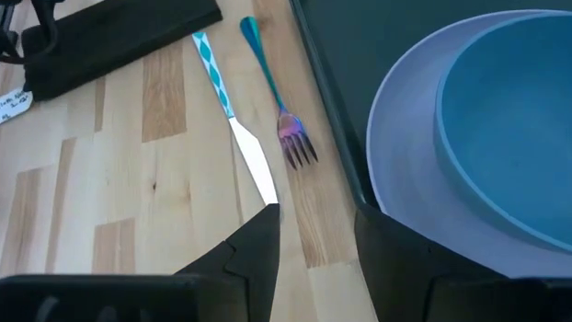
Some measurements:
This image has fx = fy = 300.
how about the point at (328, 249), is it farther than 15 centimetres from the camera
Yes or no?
yes
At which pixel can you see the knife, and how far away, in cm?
(234, 124), 29 centimetres
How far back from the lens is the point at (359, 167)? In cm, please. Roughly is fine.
I'd estimate 24 centimetres.
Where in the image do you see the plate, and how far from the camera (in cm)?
(408, 179), 23 centimetres
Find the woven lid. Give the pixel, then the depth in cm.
I can't find the woven lid in this picture.
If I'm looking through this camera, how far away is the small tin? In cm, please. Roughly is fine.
I'd need a view that shows the small tin, and this one doesn't.
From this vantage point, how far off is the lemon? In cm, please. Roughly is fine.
I can't tell, because I don't see any lemon.
